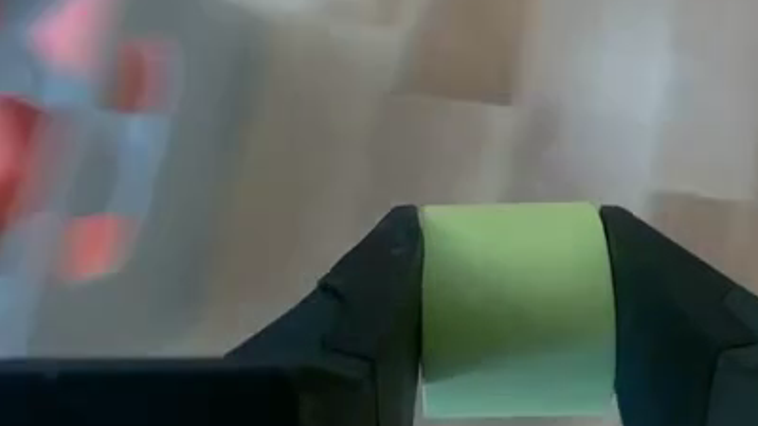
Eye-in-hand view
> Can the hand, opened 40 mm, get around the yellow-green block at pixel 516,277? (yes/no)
Yes
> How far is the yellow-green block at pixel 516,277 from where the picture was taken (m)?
Approximately 0.087 m
